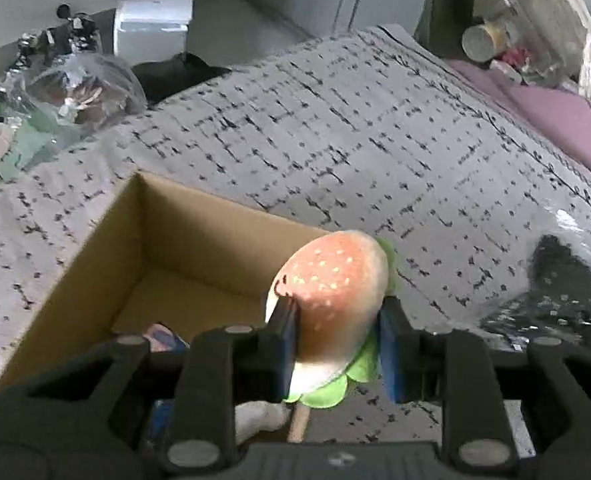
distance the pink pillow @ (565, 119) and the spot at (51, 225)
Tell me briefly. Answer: Around 649 millimetres, point to point.
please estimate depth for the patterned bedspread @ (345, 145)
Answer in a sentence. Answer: The depth is 500 millimetres.
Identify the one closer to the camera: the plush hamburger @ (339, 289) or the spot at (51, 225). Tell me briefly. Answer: The plush hamburger @ (339, 289), I think.
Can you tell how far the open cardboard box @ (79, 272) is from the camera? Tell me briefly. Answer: Somewhere near 278 millimetres.
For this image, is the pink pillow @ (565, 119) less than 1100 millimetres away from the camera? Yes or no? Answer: yes
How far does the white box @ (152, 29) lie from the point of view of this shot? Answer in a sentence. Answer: The camera is 1173 millimetres from the white box @ (152, 29).
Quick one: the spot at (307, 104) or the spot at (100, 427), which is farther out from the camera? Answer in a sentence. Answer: The spot at (307, 104) is more distant.
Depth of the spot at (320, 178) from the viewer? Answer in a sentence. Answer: That's 472 millimetres.
